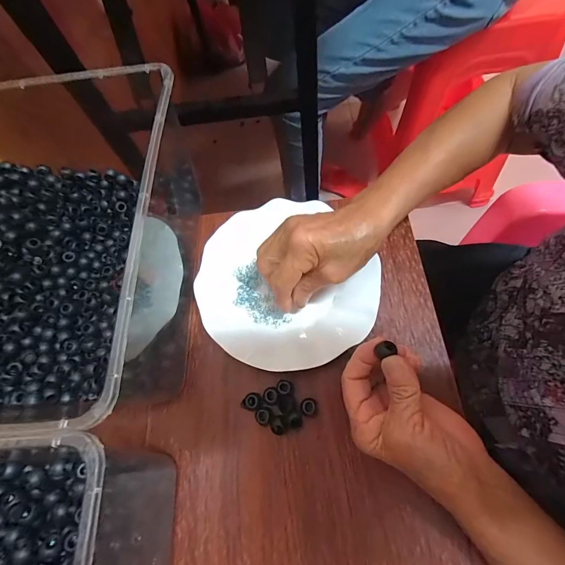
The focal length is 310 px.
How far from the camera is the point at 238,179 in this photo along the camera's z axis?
1175 millimetres

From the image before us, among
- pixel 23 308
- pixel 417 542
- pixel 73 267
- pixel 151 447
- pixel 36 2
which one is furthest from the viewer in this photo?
pixel 36 2

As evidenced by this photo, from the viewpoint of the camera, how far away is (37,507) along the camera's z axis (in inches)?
9.93

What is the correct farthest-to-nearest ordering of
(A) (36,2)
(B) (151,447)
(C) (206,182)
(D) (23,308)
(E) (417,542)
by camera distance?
(C) (206,182) > (A) (36,2) > (D) (23,308) > (B) (151,447) > (E) (417,542)

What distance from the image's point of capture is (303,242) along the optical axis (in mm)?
240

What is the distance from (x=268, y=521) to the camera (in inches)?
10.05

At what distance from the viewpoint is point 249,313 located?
0.32 m

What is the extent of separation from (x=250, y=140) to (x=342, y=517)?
1101 mm

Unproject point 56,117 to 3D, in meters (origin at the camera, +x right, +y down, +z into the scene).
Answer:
(-0.481, -0.350, 0.658)

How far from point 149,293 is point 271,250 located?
0.15 m

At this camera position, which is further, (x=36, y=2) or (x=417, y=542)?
(x=36, y=2)

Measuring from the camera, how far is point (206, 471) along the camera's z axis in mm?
276

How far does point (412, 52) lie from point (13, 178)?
0.63 m

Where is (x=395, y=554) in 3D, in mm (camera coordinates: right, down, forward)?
(87, 209, 238)

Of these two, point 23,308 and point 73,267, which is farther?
point 73,267

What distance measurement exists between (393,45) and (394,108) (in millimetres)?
389

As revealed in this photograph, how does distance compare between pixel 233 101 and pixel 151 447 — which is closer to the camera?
pixel 151 447

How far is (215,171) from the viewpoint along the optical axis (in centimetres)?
117.3

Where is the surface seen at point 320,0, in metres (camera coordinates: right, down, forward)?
(0.071, -0.524, 0.565)

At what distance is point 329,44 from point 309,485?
0.64 meters

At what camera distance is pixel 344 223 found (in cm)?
25.0

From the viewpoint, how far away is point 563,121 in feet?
0.76

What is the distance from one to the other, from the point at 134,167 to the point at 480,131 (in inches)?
22.70
